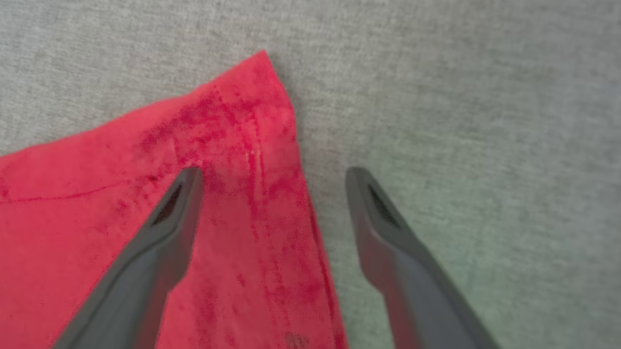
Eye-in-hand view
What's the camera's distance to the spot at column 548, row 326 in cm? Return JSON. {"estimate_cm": 10.7}
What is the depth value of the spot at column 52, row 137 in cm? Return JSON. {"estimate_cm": 11.7}
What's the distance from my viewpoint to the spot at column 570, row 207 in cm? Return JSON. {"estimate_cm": 10.4}
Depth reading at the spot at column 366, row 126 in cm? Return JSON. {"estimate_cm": 10.7}
